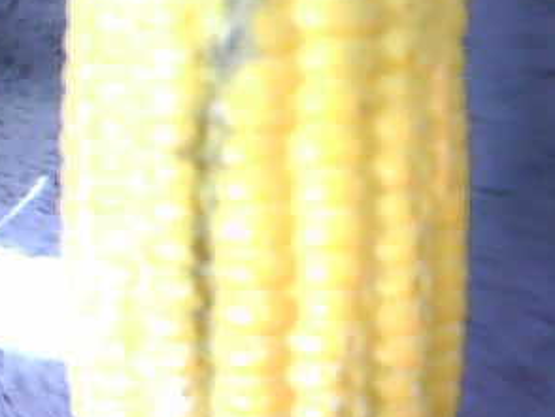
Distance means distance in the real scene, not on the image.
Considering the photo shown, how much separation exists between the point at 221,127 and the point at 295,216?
10 mm

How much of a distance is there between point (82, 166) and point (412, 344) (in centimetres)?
3.5

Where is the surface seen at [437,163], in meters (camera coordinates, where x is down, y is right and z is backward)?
(-0.004, 0.015, -0.088)

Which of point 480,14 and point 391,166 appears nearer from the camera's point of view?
point 391,166

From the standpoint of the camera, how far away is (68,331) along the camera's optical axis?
9.0 cm

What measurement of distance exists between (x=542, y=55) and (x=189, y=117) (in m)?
0.124

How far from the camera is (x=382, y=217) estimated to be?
84 millimetres

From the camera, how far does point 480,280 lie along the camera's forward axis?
7.45 inches

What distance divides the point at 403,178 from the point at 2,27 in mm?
138

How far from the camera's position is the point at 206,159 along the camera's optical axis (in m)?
0.082

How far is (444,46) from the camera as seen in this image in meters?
0.089

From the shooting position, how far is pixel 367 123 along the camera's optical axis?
0.274 feet

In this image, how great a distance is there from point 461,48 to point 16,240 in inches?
5.10

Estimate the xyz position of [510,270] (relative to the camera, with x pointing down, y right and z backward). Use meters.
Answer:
(0.013, 0.047, -0.189)

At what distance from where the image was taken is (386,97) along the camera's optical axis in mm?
84

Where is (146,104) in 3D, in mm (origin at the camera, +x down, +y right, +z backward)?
(-9, -12, -83)

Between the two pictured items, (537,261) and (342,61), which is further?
(537,261)

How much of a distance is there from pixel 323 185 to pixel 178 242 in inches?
0.55

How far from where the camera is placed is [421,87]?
3.41 inches

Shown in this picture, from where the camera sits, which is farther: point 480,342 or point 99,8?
point 480,342

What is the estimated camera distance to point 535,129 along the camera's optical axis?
18.8 centimetres
